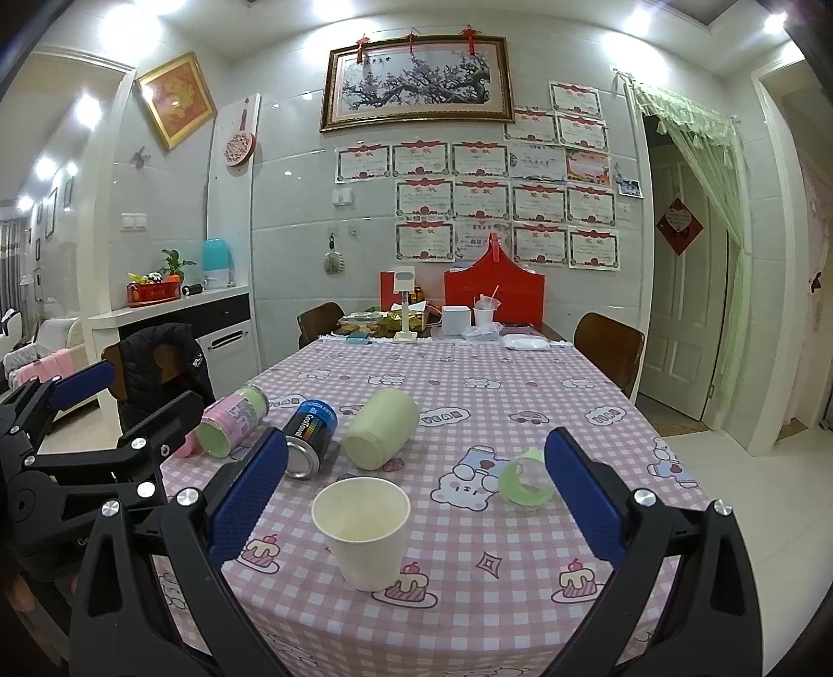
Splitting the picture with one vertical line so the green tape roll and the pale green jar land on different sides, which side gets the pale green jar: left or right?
left
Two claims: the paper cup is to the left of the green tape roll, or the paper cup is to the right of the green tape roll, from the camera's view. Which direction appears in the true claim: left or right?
left
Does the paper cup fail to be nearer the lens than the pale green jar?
no
